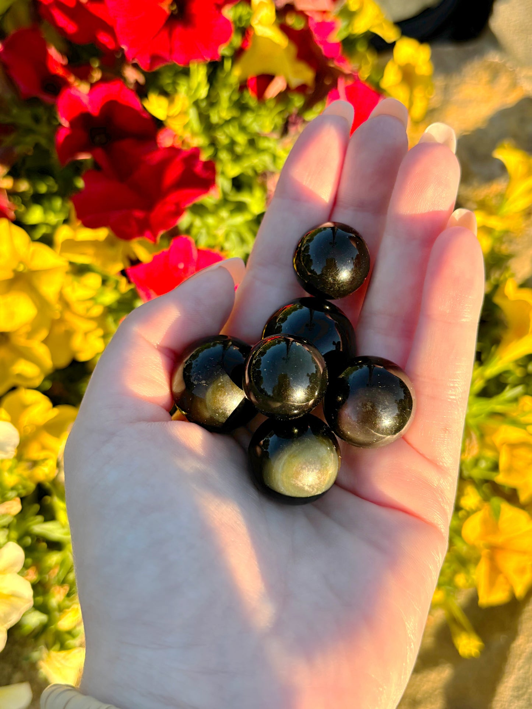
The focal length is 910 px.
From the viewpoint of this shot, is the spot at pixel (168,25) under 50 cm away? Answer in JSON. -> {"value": true}
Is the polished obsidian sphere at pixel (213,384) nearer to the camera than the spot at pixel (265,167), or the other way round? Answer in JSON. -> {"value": "polished obsidian sphere at pixel (213,384)"}
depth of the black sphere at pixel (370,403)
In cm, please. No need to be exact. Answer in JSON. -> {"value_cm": 21}
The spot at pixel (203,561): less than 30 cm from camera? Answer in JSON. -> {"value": true}
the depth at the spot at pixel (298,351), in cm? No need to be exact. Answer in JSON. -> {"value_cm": 20}
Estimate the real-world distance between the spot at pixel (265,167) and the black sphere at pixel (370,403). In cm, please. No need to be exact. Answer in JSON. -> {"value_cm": 10}
